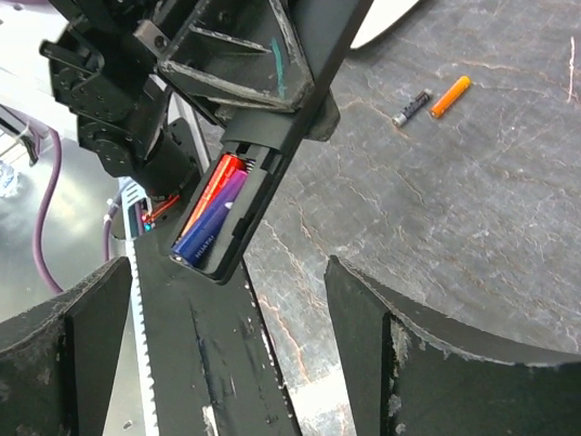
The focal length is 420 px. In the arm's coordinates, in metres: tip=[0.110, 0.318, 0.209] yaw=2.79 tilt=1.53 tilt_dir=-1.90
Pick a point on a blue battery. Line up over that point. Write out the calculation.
Blue battery: at (193, 246)
Spot straight below the gripper: (237, 276)
Offset right in the image ≈ -0.014 m
Offset up in the image ≈ 0.012 m
Image right, in the arm's axes = (cos(yaw), sin(yaw)) = (cos(2.79), sin(2.79)) = (-0.939, 0.344)
Image up, in the arm's axes = (-sin(yaw), cos(yaw)) = (-0.344, -0.939)
Move = offset right × image right + offset up × image up = -0.014 × (-0.939, 0.344) + 0.012 × (-0.344, -0.939) = (0.009, -0.016) m
New position = tip + move = (0.110, 0.318) + (0.009, -0.016) = (0.119, 0.302) m
Length of the move = √(0.009² + (-0.016)²) = 0.018 m
Lined up already (within 0.02 m)? 0.018 < 0.02, so yes
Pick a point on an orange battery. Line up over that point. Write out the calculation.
Orange battery: at (447, 100)
Spot straight below the gripper: (237, 276)
Offset right in the image ≈ 0.120 m
Offset up in the image ≈ 0.223 m
Image right, in the arm's axes = (cos(yaw), sin(yaw)) = (cos(2.79), sin(2.79)) = (-0.939, 0.344)
Image up, in the arm's axes = (-sin(yaw), cos(yaw)) = (-0.344, -0.939)
Move = offset right × image right + offset up × image up = 0.120 × (-0.939, 0.344) + 0.223 × (-0.344, -0.939) = (-0.189, -0.168) m
New position = tip + move = (0.110, 0.318) + (-0.189, -0.168) = (-0.079, 0.150) m
Length of the move = √((-0.189)² + (-0.168)²) = 0.253 m
Lined up already (within 0.02 m)? 0.253 ≥ 0.02, so no
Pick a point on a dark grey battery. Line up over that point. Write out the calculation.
Dark grey battery: at (423, 97)
Spot straight below the gripper: (237, 276)
Offset right in the image ≈ 0.103 m
Offset up in the image ≈ 0.237 m
Image right, in the arm's axes = (cos(yaw), sin(yaw)) = (cos(2.79), sin(2.79)) = (-0.939, 0.344)
Image up, in the arm's axes = (-sin(yaw), cos(yaw)) = (-0.344, -0.939)
Move = offset right × image right + offset up × image up = 0.103 × (-0.939, 0.344) + 0.237 × (-0.344, -0.939) = (-0.178, -0.187) m
New position = tip + move = (0.110, 0.318) + (-0.178, -0.187) = (-0.068, 0.131) m
Length of the move = √((-0.178)² + (-0.187)²) = 0.258 m
Lined up already (within 0.02 m)? 0.258 ≥ 0.02, so no
